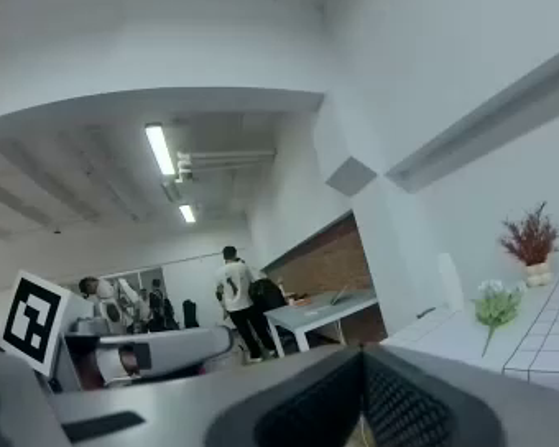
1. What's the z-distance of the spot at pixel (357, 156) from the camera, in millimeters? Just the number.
1360
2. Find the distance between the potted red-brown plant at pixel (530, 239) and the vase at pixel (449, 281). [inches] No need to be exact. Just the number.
13
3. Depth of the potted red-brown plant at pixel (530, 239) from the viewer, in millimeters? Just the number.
526
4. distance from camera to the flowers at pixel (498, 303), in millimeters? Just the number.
455
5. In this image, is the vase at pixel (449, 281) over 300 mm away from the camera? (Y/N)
Y
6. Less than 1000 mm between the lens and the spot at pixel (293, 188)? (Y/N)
N
